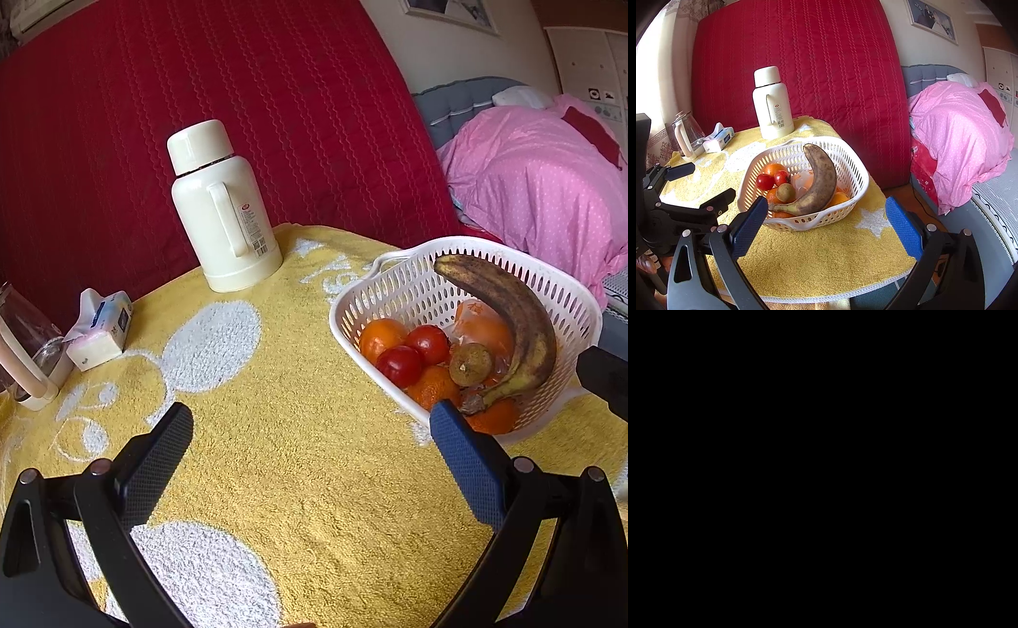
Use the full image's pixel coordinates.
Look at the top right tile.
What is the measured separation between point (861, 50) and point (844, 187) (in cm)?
105.7

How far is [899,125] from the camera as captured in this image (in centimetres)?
100.6

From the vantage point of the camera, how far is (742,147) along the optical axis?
0.45 m

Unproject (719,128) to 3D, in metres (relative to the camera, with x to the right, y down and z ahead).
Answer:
(-0.443, -0.120, 0.491)

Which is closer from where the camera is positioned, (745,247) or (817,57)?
(745,247)

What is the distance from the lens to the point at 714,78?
780mm

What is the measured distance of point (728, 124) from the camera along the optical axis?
0.92 metres

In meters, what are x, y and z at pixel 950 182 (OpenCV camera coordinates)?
(0.755, 0.157, 0.635)

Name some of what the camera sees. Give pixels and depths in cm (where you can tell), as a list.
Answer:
- brown kiwi [786,192]: 18.1 cm
- pink-covered bed [965,133]
- brown overripe banana [820,181]: 17.5 cm
- white slotted basket [858,176]: 19.1 cm
- cream thermos [772,105]: 42.1 cm
- tissue pack [719,139]: 43.9 cm

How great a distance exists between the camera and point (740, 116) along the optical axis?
912 millimetres

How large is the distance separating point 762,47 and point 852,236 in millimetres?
1186

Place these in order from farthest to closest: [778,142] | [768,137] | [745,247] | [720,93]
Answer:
[720,93]
[768,137]
[778,142]
[745,247]

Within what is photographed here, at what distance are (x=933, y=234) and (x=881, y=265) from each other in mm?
112

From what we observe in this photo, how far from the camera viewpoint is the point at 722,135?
1.517 ft

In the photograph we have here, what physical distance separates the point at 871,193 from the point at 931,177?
34.52 inches

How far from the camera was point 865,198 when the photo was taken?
0.23 m

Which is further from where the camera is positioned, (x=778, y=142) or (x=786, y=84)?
(x=786, y=84)

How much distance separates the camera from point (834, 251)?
15.6 cm
